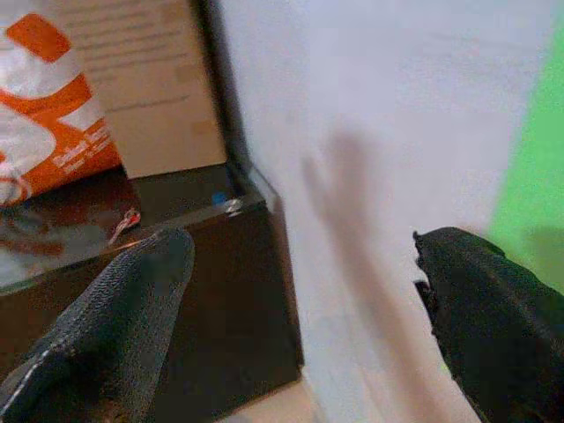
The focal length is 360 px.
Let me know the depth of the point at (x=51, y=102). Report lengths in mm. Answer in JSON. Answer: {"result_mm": 558}
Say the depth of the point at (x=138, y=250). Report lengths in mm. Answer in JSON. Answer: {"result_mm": 79}
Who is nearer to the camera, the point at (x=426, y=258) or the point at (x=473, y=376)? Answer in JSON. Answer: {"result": "point at (x=473, y=376)"}
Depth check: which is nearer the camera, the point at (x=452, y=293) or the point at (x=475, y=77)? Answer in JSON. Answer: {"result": "point at (x=452, y=293)"}
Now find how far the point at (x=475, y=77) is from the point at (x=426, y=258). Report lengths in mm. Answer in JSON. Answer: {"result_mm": 78}
